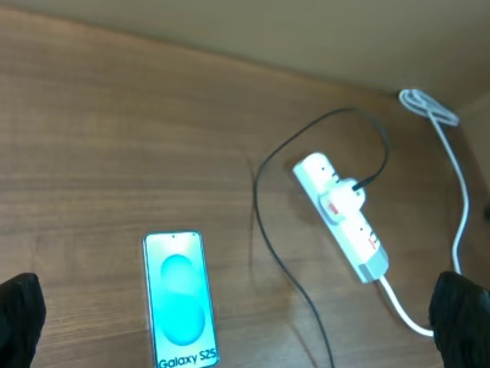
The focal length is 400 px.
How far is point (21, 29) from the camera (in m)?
0.477
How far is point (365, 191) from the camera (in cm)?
68.7
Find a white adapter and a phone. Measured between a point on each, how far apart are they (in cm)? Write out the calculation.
White adapter: pixel (337, 201), depth ≈ 56.2 cm
Phone: pixel (185, 347), depth ≈ 41.5 cm
Offset across the image ≈ 24.0 cm
Depth offset = 56.2 - 41.5 = 14.7 cm
Straight-line distance = √(offset across the image² + depth offset²) = √(24.0² + 14.7²) = 28.1 cm
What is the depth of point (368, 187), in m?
0.696
